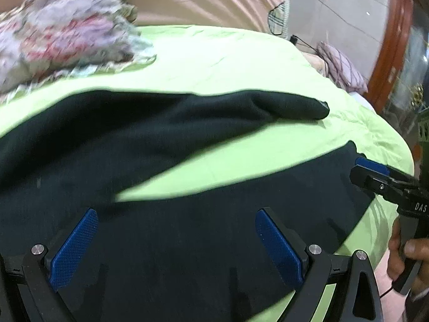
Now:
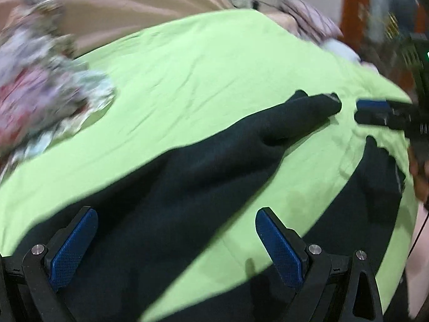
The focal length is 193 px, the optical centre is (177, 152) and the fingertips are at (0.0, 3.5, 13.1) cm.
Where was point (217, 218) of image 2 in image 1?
[204, 137]
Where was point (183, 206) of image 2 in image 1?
[183, 125]
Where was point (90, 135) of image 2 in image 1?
[127, 76]
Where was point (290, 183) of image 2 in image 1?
[269, 140]
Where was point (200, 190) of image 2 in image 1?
[198, 119]
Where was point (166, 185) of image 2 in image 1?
[174, 111]
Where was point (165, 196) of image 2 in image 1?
[171, 117]
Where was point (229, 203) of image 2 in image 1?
[216, 130]
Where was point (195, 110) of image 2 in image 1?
[211, 82]
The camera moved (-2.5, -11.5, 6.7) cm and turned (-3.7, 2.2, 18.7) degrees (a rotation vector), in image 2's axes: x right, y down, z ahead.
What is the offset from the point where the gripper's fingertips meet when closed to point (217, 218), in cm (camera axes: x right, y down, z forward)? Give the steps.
Same point in image 1: (204, 137)
Lens distortion: small
Corrected for the turn = (204, 137) rotated by (3.7, -2.2, -18.7) degrees = (189, 118)
Disparity in y = 118 - 218 = -100 px
Pixels from centre = 118 - 152 = -34 px
Depth = (focal length * move down - pixels from centre * move ahead) / disparity = (193 * (-11.5) - (-34) * 6.7) / (-100) = (-2219.5 - (-227.8)) / (-100) = -1991.7 / (-100) = 19.9 cm
Right of the camera ≈ 4.3 cm
Down from the camera ≈ 7.2 cm
From the fingertips = (right, down, depth) - fingertips = (4.3, 7.2, 19.9) - (0.0, 3.5, 13.1) = (4.3, 3.7, 6.8) cm
Between the fingers? no
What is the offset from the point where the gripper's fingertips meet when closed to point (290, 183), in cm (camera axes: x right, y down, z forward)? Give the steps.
Same point in image 1: (269, 140)
Lens distortion: too large to triangulate
Estimated depth ≈ 20.2 cm
Right of the camera ≈ 13.6 cm
Down from the camera ≈ 3.8 cm
From the fingertips = (right, down, depth) - fingertips = (13.6, 3.8, 20.2) - (0.0, 3.5, 13.1) = (13.6, 0.3, 7.1) cm
Between the fingers? no
